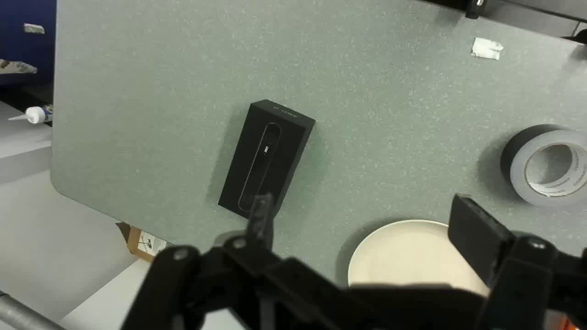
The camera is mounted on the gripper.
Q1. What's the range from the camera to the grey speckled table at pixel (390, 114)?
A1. 57 centimeters.

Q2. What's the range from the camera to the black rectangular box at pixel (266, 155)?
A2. 57 centimeters.

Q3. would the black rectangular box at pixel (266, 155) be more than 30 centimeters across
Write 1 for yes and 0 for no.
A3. 0

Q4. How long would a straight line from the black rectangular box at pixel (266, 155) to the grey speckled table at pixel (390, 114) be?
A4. 22 centimeters.

